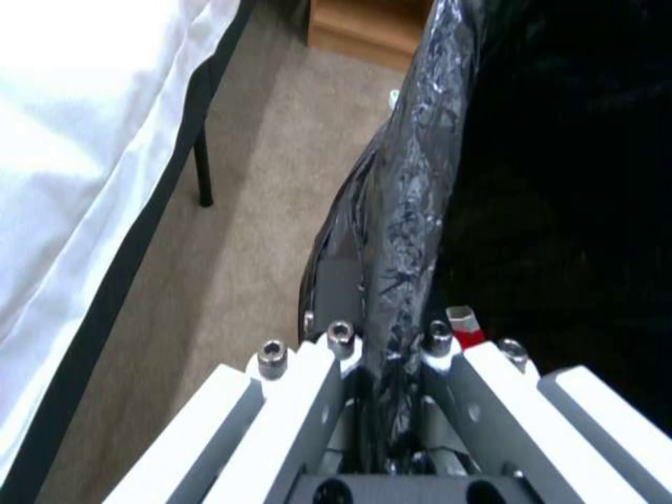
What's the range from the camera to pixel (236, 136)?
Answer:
Roughly 83 cm from the viewpoint.
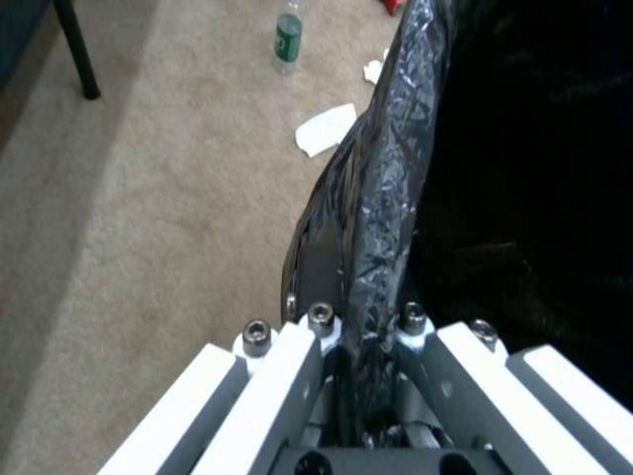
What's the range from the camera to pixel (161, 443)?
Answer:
Roughly 6 cm from the viewpoint.
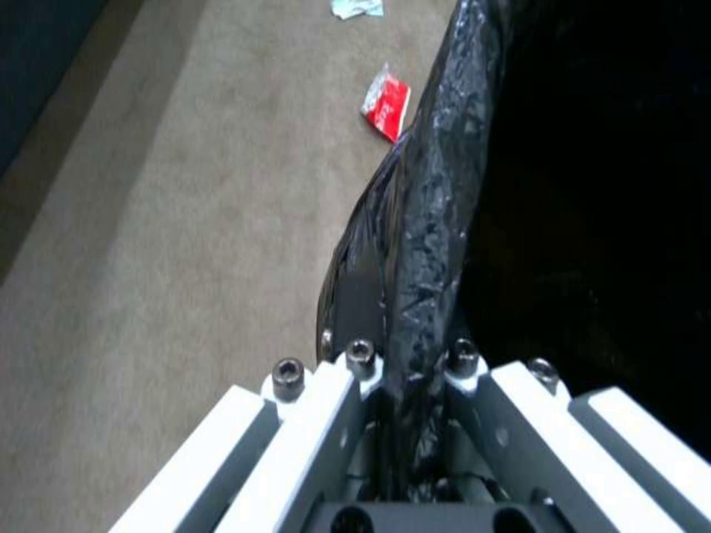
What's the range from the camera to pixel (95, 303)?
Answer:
Roughly 55 cm from the viewpoint.
